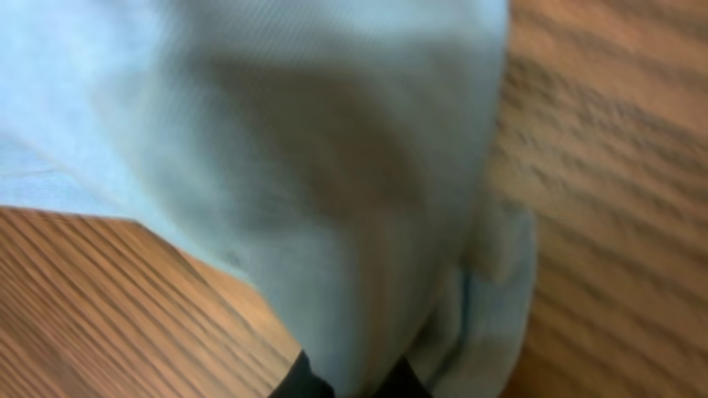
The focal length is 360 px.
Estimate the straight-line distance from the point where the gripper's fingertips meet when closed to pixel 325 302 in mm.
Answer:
9

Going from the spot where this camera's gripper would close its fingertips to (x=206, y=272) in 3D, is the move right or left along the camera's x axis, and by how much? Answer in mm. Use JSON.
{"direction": "left", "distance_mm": 44}

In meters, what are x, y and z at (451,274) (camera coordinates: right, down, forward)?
(0.026, 0.020, 0.093)

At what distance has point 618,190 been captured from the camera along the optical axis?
0.084 meters

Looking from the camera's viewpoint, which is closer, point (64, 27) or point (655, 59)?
point (655, 59)

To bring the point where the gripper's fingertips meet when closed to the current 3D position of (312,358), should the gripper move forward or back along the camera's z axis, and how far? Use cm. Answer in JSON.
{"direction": "back", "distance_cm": 2.9}

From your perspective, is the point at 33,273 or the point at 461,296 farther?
the point at 33,273

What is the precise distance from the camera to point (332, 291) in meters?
0.096

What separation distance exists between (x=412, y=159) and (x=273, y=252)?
0.150ft

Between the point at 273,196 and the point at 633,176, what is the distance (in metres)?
0.089

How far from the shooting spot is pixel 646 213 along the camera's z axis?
0.083 m

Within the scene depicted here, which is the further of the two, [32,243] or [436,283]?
[32,243]

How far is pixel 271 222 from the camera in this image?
0.100 metres

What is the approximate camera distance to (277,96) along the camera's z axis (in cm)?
9.7

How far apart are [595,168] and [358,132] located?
0.058 meters

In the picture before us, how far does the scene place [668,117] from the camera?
0.081 meters

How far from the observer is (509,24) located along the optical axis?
0.286ft

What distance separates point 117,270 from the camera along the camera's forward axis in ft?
0.383

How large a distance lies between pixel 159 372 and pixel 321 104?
3.94 inches

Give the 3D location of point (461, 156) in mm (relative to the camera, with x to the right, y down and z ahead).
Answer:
(28, -10, 91)

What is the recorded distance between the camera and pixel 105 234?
0.117 meters

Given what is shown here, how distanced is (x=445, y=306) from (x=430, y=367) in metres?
0.017

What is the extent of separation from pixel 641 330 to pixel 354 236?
2.85 inches

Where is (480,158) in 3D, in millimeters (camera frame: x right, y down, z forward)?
(33, -10, 90)

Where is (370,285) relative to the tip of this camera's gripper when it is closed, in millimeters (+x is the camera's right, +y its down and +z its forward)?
(5, -12, -1)
